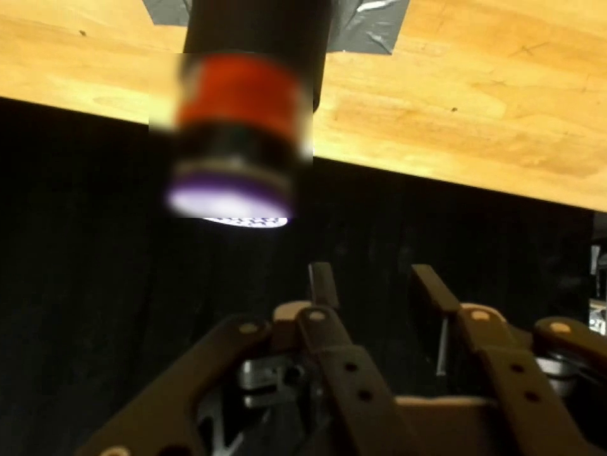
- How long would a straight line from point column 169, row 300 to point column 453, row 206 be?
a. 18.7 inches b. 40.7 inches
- a
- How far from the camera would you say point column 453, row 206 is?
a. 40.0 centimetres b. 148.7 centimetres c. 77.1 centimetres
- c
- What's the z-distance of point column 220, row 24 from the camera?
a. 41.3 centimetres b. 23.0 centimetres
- b
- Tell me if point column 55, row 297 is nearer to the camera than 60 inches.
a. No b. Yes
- b
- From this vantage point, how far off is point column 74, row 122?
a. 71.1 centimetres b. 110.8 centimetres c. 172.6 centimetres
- a
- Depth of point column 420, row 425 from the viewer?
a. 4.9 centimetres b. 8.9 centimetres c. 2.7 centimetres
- b
